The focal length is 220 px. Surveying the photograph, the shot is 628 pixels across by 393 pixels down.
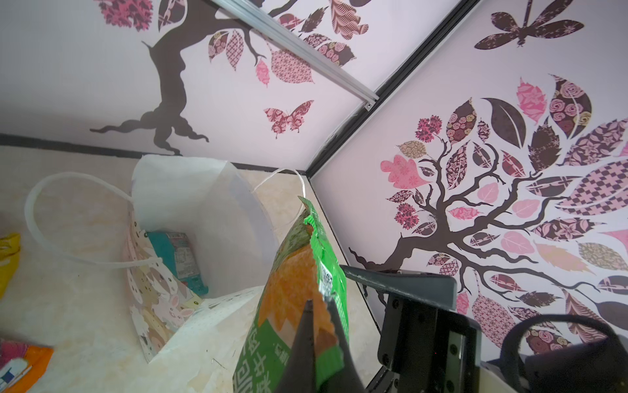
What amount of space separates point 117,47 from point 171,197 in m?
0.290

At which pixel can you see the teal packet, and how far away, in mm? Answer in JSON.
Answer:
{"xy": [177, 255], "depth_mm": 458}

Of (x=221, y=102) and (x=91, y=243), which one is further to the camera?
(x=221, y=102)

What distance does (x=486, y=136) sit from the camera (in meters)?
0.634

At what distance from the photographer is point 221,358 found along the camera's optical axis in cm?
43.7

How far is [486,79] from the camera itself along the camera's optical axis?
0.639m

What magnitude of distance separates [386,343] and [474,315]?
0.648 m

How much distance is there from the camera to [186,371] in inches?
15.55

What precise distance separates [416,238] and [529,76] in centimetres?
52.1

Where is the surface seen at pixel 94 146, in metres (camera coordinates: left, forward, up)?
(0.532, 0.521, 0.089)

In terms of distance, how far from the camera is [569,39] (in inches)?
20.99

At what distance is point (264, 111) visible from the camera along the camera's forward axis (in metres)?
0.699

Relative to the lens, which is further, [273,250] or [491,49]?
[491,49]

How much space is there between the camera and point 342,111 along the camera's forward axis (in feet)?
2.858

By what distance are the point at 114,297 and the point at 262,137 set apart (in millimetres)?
553

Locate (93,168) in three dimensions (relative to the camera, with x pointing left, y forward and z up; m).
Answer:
(0.492, 0.480, 0.036)

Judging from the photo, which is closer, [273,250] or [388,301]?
[388,301]

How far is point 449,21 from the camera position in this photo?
2.276 ft
